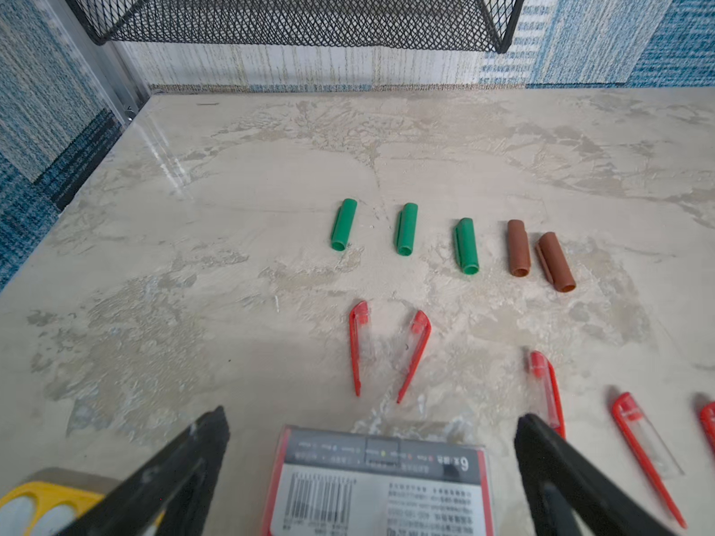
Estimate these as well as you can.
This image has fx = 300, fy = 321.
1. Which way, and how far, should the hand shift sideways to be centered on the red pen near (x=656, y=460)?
13.8 cm right
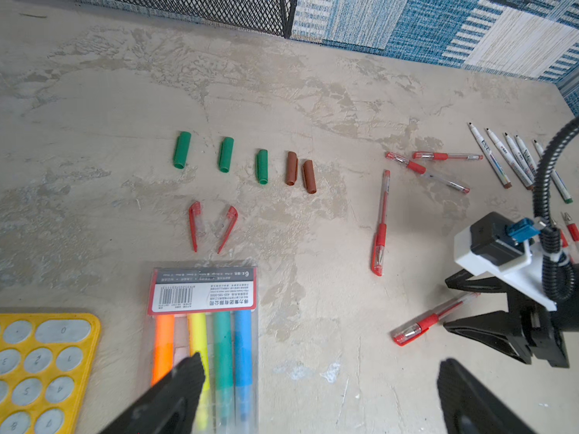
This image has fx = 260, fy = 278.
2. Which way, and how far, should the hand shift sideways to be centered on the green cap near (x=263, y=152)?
7.3 cm left
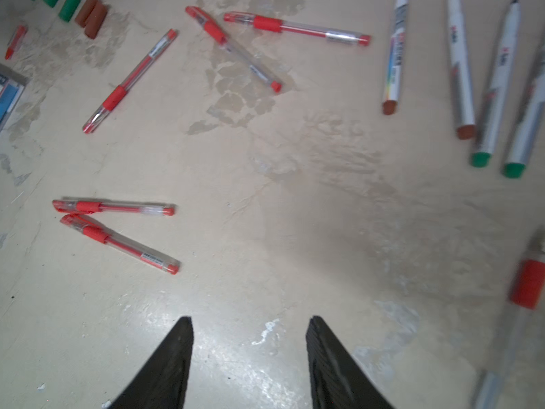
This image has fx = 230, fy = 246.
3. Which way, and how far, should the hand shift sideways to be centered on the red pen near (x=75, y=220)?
19.4 cm left
